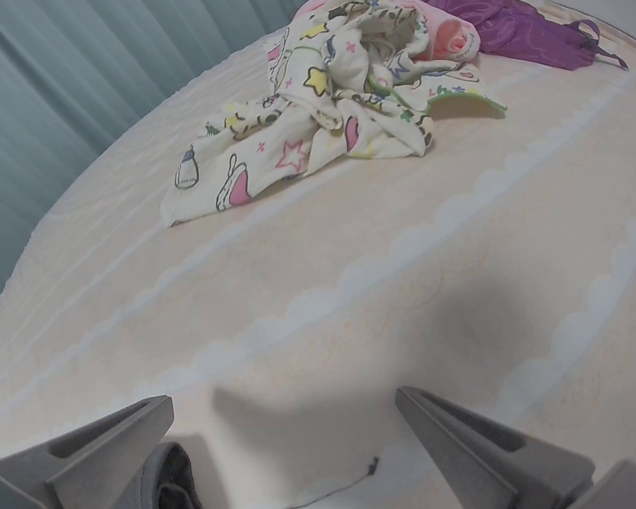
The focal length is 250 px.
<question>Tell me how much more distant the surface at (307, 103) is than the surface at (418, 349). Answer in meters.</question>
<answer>0.06</answer>
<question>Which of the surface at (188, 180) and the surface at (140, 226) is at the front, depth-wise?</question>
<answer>surface at (188, 180)</answer>
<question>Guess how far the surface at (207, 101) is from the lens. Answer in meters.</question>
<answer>0.41</answer>
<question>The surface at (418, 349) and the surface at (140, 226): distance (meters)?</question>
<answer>0.27</answer>
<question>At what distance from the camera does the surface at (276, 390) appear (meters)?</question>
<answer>0.10</answer>
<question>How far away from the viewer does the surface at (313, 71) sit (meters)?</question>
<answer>0.15</answer>
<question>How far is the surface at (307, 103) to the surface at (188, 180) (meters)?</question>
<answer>0.11</answer>
